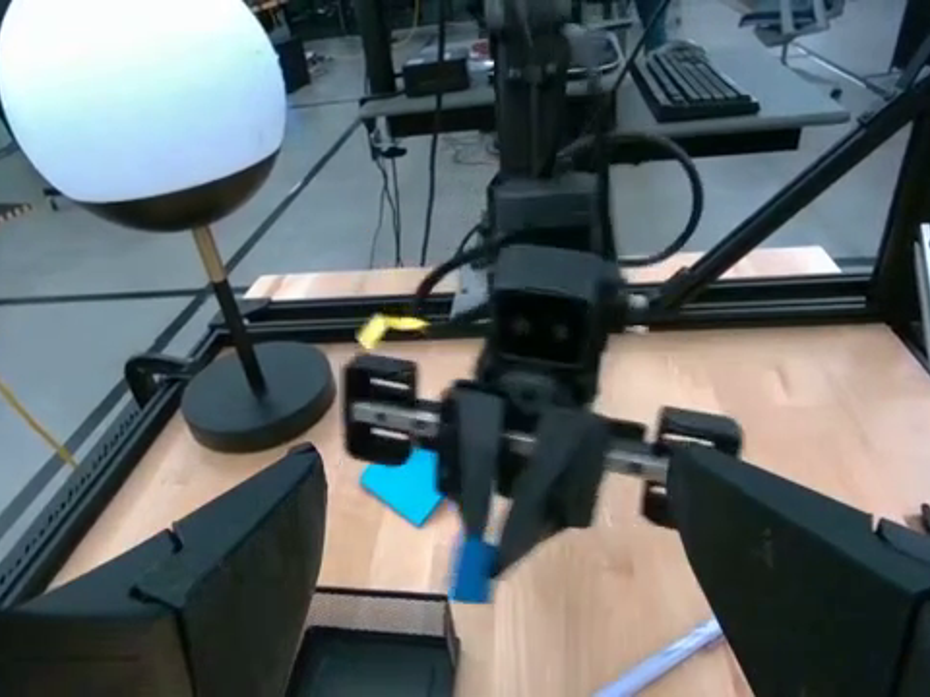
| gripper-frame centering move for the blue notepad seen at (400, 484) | 4.3 cm left and 22.8 cm down. |
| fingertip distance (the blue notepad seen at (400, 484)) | 43.2 cm. |
